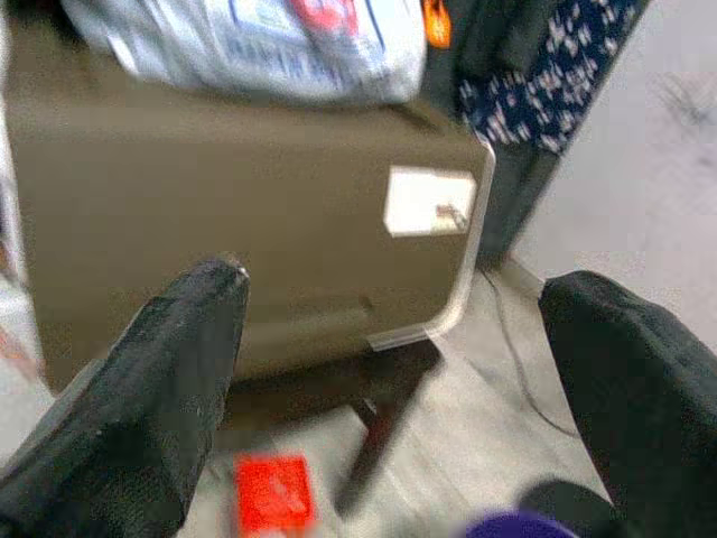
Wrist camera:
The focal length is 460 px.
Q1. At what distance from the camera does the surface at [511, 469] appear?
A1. 97.0 cm, roughly.

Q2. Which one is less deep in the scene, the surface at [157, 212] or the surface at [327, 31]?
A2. The surface at [157, 212] is nearer the lens.

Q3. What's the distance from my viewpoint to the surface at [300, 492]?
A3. I'd estimate 70.9 cm.

